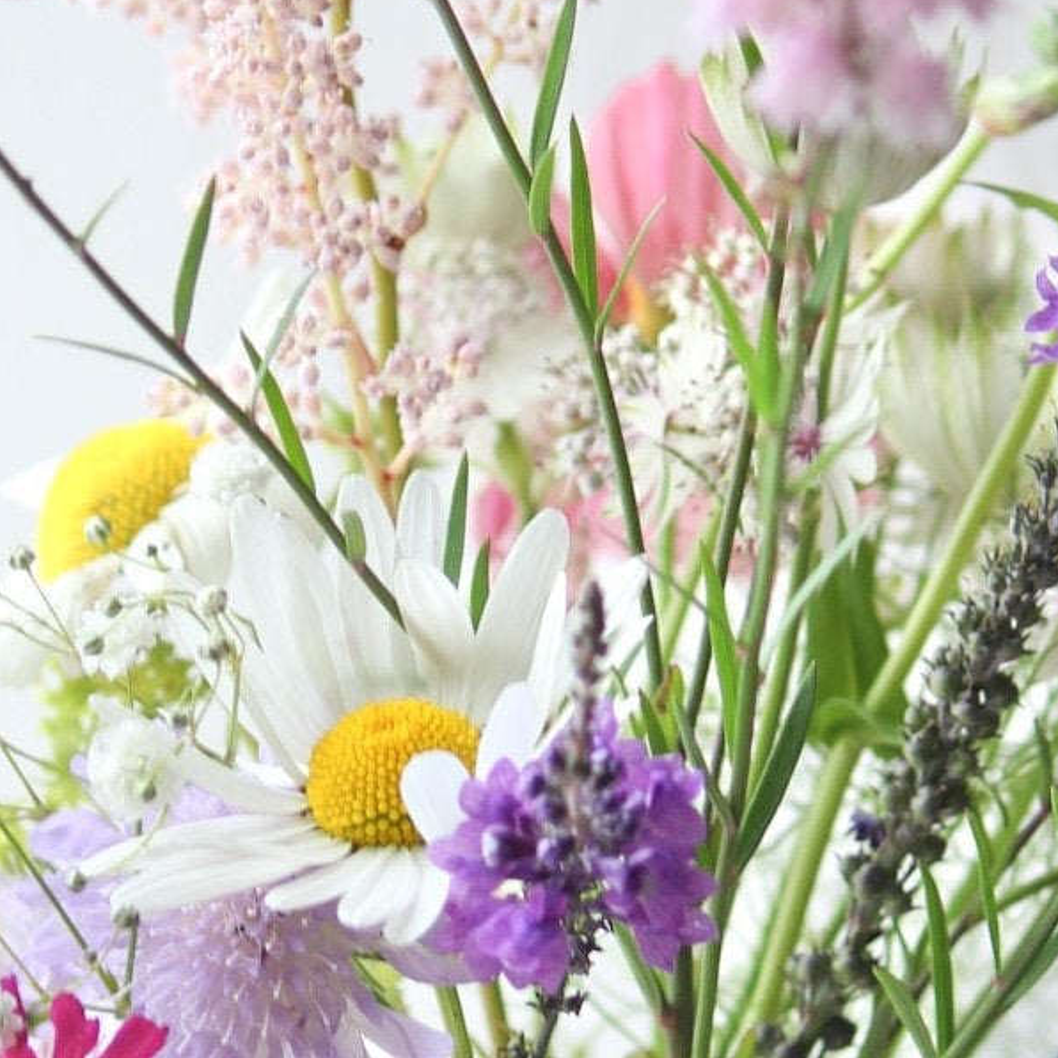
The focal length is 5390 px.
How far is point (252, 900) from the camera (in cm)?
63.7
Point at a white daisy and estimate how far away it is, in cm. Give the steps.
Pixel: (361, 712)
Opposite edges: (174, 909), (545, 510)
Apparent span = √((545 - 174)² + (909 - 510)²) = 545 px
Actual span ≈ 6.5 cm
Depth = focal length × actual span / apparent span = 5390 × 6.5 / 545 = 64.3 cm
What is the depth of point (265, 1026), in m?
0.638
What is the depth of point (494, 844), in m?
0.594
